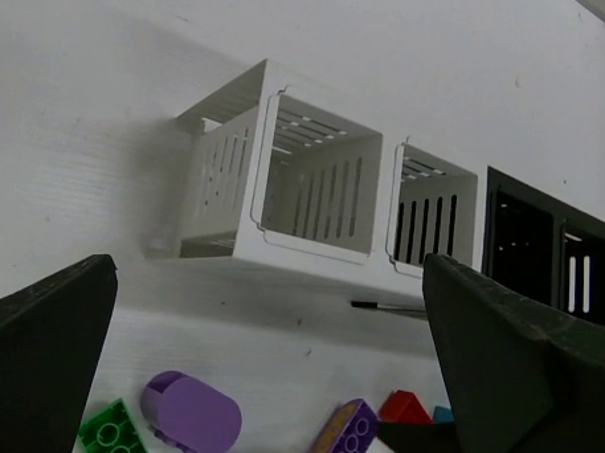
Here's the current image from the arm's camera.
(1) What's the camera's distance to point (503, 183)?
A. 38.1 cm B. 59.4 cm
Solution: A
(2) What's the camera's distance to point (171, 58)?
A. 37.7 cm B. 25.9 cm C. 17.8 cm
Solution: A
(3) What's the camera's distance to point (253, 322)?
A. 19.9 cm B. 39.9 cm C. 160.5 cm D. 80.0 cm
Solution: B
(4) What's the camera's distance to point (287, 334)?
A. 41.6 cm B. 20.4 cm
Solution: A
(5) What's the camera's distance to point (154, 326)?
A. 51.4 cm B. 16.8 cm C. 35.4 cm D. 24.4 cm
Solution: C
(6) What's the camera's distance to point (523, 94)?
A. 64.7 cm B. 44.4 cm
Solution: A
